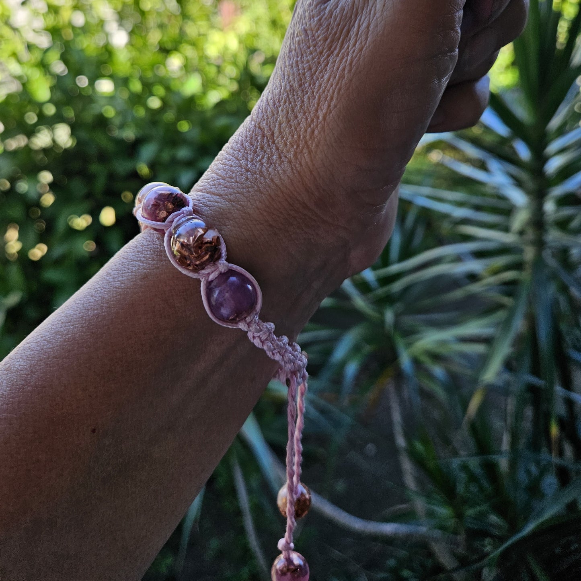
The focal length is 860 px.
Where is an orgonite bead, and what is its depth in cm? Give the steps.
Position in the image: (194, 244)
Opposite edges: (177, 220), (210, 263)
Size in pixels = √((210 − 177)² + (263 − 220)²) = 54 px
Physical size ≈ 1.6 cm
Distance = focal length × physical size ÷ size in pixels = 860 × 1.6 ÷ 54 = 25.5 cm
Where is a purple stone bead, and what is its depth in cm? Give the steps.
Position in the image: (231, 296)
Opposite edges: (230, 269), (232, 322)
Size in pixels = √((232 − 230)² + (322 − 269)²) = 53 px
Physical size ≈ 1.6 cm
Distance = focal length × physical size ÷ size in pixels = 860 × 1.6 ÷ 53 = 26.0 cm
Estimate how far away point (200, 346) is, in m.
0.267
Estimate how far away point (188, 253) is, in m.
0.257
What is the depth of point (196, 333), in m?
0.265
